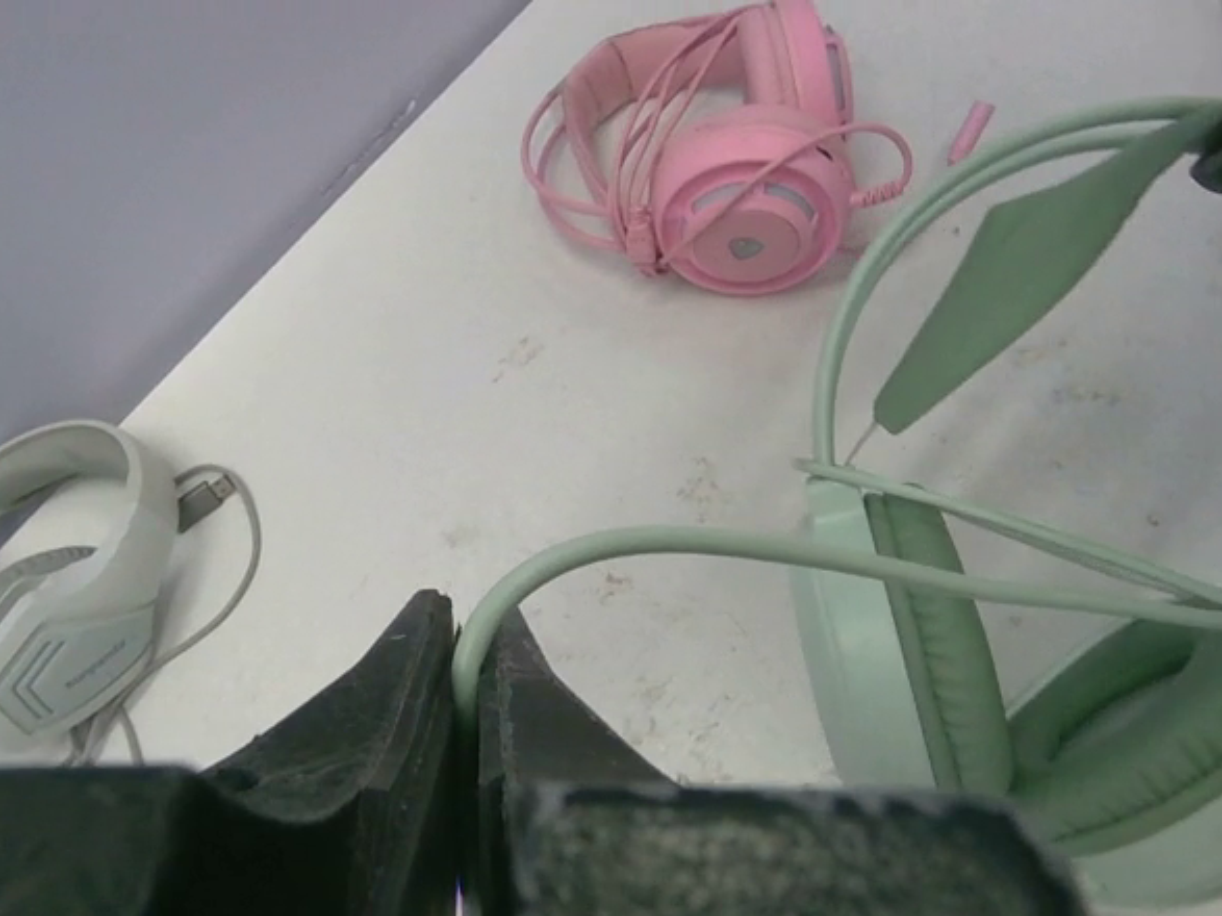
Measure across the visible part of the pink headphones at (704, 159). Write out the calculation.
True size ≈ 17.3 cm
Endpoints: (577, 239), (847, 70)
Apparent size = √((847 − 577)² + (239 − 70)²) = 319 px
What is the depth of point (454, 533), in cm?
51.6
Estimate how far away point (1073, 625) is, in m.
0.402
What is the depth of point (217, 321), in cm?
63.8
